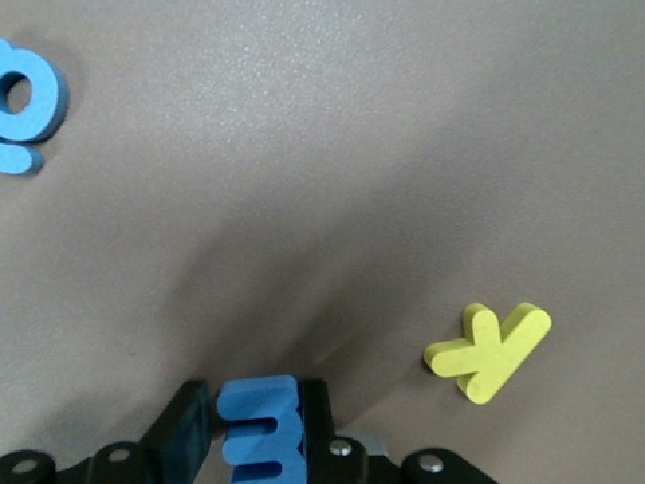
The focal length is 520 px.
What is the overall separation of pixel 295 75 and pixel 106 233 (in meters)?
0.07

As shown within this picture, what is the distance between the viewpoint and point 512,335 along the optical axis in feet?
0.51

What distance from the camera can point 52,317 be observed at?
0.14m

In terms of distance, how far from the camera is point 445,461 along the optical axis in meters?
0.11

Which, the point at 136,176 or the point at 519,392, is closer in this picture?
the point at 136,176

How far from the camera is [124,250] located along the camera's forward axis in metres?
0.14

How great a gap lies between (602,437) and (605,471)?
0.037 ft

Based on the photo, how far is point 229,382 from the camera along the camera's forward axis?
0.502 ft

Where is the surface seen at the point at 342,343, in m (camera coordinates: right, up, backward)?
(0.006, -0.030, -0.156)

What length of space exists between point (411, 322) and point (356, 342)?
17 mm

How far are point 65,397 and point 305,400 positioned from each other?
70mm

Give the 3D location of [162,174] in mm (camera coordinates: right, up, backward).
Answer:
(-44, 19, -141)

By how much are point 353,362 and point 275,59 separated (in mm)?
90

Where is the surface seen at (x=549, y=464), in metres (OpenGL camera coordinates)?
(0.071, -0.069, -0.170)

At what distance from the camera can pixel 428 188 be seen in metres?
0.15

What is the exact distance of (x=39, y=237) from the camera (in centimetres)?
13.9

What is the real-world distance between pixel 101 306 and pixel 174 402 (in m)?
0.03

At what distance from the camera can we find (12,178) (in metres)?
0.14

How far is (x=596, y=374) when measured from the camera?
0.548ft

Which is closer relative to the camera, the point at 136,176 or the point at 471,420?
the point at 136,176

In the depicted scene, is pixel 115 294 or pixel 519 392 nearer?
pixel 115 294
